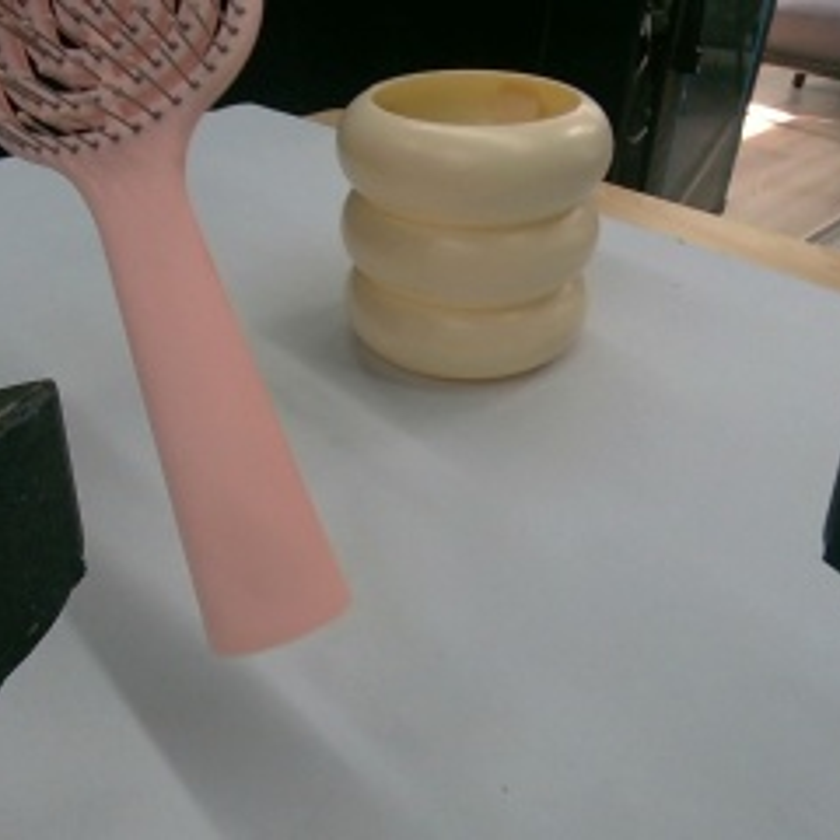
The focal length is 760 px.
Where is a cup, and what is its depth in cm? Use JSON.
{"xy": [474, 218], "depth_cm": 26.1}
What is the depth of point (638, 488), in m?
0.26
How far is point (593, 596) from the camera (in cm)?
21.8
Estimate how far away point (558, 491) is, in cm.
25.4
